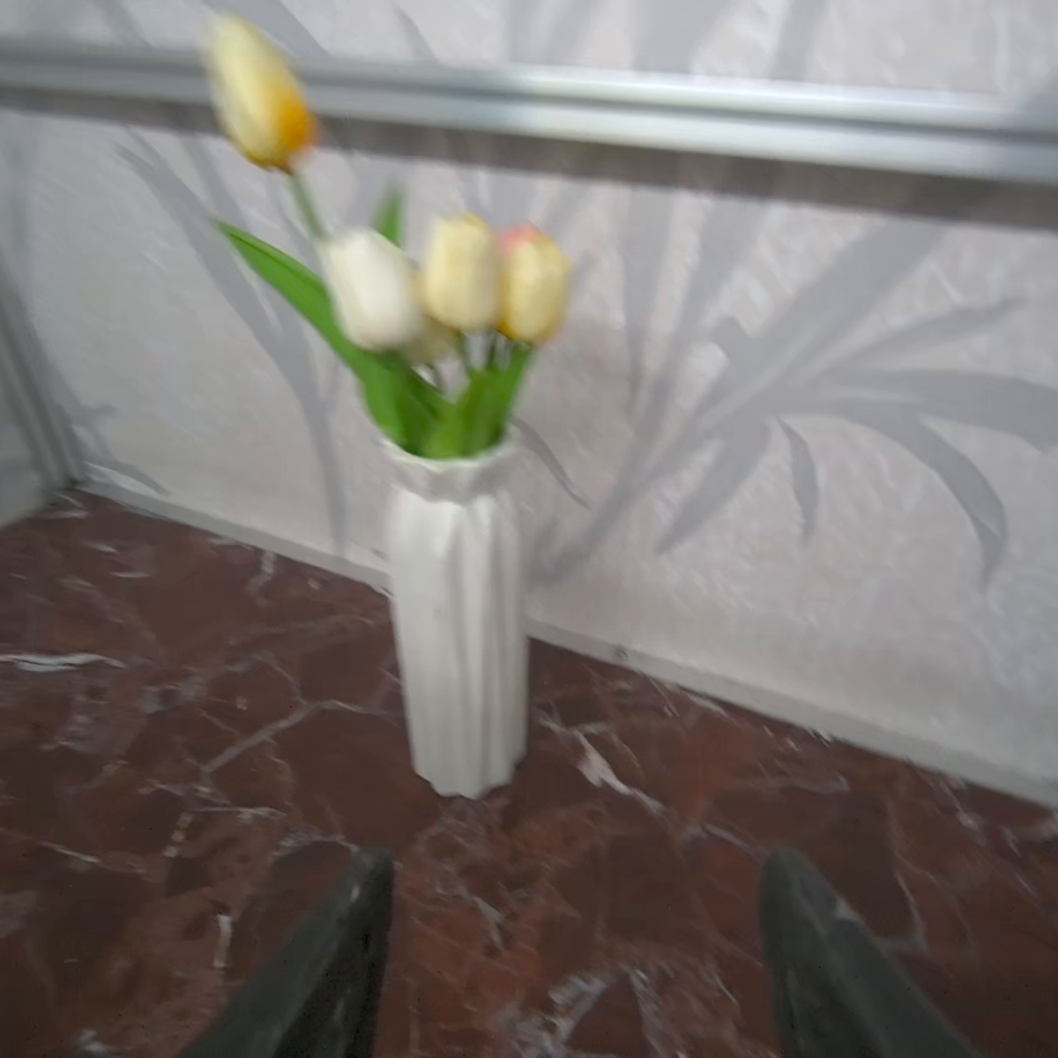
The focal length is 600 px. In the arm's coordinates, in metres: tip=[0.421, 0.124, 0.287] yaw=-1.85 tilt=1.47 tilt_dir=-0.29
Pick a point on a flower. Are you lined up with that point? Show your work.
Flower: pixel (264, 115)
Going straight down, the gripper lands: below the image
Offset right in the image ≈ -0.117 m
Offset up in the image ≈ 0.222 m
Image right, in the arm's axes = (cos(yaw), sin(yaw)) = (cos(-1.85), sin(-1.85)) = (-0.276, -0.961)
Image up, in the arm's axes = (-sin(yaw), cos(yaw)) = (0.961, -0.276)
Move = offset right × image right + offset up × image up = -0.117 × (-0.276, -0.961) + 0.222 × (0.961, -0.276) = (0.246, 0.051) m
New position = tip + move = (0.421, 0.124) + (0.246, 0.051) = (0.667, 0.175) m
Length of the move = √(0.246² + 0.051²) = 0.251 m
Lined up (within 0.02 m)? 0.251 ≥ 0.02, so no
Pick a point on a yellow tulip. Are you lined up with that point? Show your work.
Yellow tulip: pixel (533, 262)
Going straight down, the gripper lands: below the image
Offset right in the image ≈ -0.014 m
Offset up in the image ≈ 0.232 m
Image right, in the arm's axes = (cos(yaw), sin(yaw)) = (cos(-1.85), sin(-1.85)) = (-0.276, -0.961)
Image up, in the arm's axes = (-sin(yaw), cos(yaw)) = (0.961, -0.276)
Move = offset right × image right + offset up × image up = -0.014 × (-0.276, -0.961) + 0.232 × (0.961, -0.276) = (0.227, -0.051) m
New position = tip + move = (0.421, 0.124) + (0.227, -0.051) = (0.648, 0.073) m
Length of the move = √(0.227² + (-0.051)²) = 0.233 m
Lined up (within 0.02 m)? 0.233 ≥ 0.02, so no
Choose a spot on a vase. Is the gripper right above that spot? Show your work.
Vase: pixel (451, 526)
Going straight down, the gripper lands: below the image
Offset right in the image ≈ -0.053 m
Offset up in the image ≈ 0.210 m
Image right, in the arm's axes = (cos(yaw), sin(yaw)) = (cos(-1.85), sin(-1.85)) = (-0.276, -0.961)
Image up, in the arm's axes = (-sin(yaw), cos(yaw)) = (0.961, -0.276)
Move = offset right × image right + offset up × image up = -0.053 × (-0.276, -0.961) + 0.210 × (0.961, -0.276) = (0.216, -0.007) m
New position = tip + move = (0.421, 0.124) + (0.216, -0.007) = (0.637, 0.117) m
Length of the move = √(0.216² + (-0.007)²) = 0.216 m
Lined up (within 0.02 m)? 0.216 ≥ 0.02, so no
